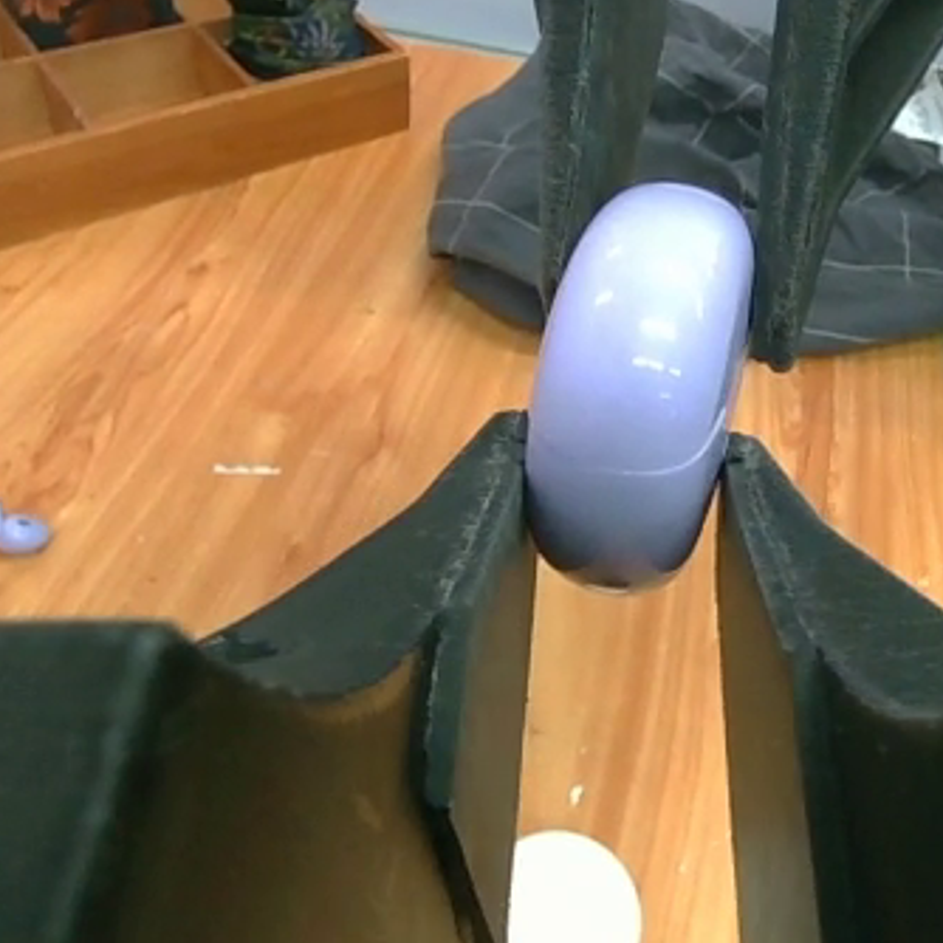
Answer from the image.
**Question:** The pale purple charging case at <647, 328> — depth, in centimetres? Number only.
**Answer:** 11.2

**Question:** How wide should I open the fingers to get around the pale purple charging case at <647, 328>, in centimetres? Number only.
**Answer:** 2.1

